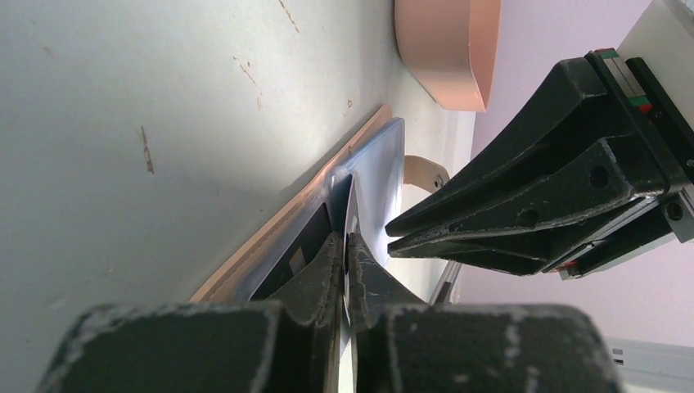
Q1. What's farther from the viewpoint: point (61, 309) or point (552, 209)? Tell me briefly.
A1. Depth comparison of point (61, 309) and point (552, 209): the farther is point (552, 209).

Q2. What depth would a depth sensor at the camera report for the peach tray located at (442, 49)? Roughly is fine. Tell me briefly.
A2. The peach tray located at (442, 49) appears at a camera distance of 19 cm.

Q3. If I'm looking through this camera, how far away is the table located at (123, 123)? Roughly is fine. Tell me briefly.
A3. Seen from the camera, the table located at (123, 123) lies at a depth of 7 cm.

